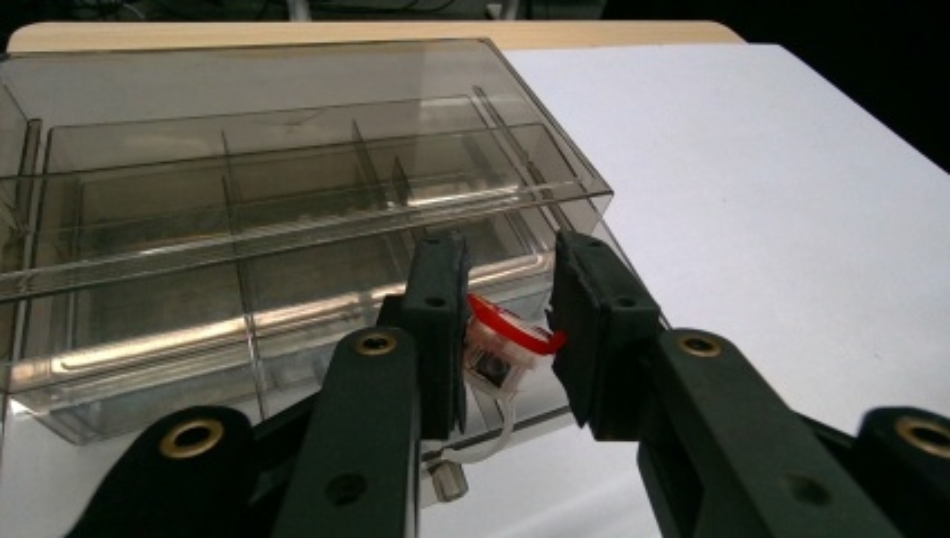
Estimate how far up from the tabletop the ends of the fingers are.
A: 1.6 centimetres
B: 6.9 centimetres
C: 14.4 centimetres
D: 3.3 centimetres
C
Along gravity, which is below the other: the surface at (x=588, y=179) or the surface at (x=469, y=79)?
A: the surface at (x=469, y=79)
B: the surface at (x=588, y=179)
A
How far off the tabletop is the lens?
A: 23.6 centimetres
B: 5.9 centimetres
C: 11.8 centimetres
A
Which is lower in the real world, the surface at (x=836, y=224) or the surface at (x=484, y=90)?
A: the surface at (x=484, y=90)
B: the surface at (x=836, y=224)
B
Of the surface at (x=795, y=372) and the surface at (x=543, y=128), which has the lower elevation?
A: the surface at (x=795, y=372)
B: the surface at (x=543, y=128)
A
